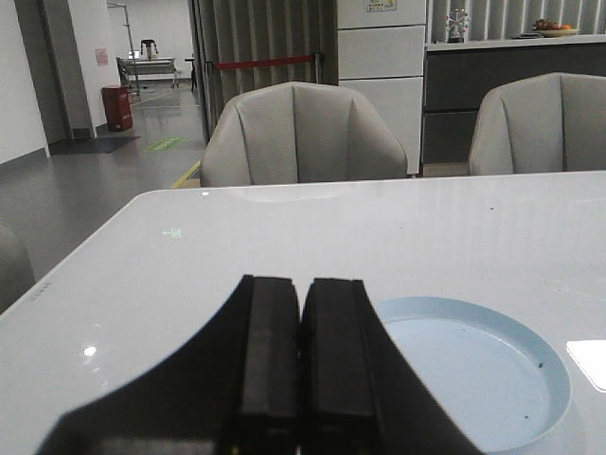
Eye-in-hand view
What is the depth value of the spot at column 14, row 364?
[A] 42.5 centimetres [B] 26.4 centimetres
A
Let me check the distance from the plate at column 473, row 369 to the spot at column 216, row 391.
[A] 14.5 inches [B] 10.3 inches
A
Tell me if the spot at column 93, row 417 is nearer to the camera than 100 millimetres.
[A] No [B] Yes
B
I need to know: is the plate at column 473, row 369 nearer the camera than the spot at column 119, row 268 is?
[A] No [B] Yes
B
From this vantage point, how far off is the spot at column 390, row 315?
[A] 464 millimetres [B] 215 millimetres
A
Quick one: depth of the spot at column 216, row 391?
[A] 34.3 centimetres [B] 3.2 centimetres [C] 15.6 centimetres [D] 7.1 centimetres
D
